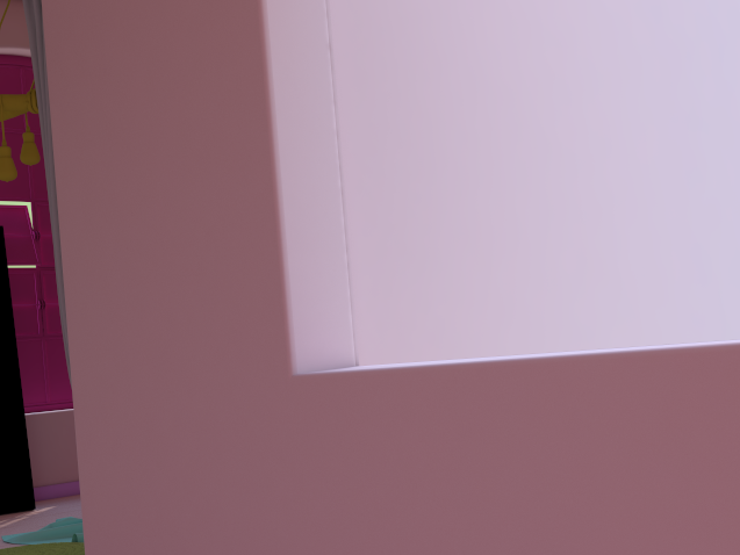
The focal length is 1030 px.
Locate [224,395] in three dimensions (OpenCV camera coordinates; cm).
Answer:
(-44, 36, 312)

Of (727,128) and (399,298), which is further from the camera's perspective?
(727,128)

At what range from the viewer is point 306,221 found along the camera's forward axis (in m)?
2.95

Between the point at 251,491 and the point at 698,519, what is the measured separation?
1.50 metres

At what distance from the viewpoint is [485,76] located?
11.9 feet

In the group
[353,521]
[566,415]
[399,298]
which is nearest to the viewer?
[566,415]

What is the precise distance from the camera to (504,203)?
11.9 feet

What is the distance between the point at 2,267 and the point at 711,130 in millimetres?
5665

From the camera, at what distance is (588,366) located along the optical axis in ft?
6.82

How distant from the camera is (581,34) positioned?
4.01 m

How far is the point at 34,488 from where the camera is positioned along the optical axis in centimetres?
832

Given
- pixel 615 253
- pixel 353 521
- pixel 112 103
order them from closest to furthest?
1. pixel 353 521
2. pixel 112 103
3. pixel 615 253

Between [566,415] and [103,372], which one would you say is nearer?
[566,415]

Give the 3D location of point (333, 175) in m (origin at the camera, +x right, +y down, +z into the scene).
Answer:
(-0.10, -0.30, 3.04)

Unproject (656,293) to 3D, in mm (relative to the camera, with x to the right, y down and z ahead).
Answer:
(1173, 64, 4174)

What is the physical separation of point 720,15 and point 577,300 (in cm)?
176

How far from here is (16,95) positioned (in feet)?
17.8

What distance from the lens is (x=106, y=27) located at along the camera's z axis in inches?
143

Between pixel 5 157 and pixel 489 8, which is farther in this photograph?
pixel 5 157

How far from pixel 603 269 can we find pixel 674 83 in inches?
39.5

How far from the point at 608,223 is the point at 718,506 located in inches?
89.0

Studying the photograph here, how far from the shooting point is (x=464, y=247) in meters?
3.47

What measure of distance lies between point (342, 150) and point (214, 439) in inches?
38.2
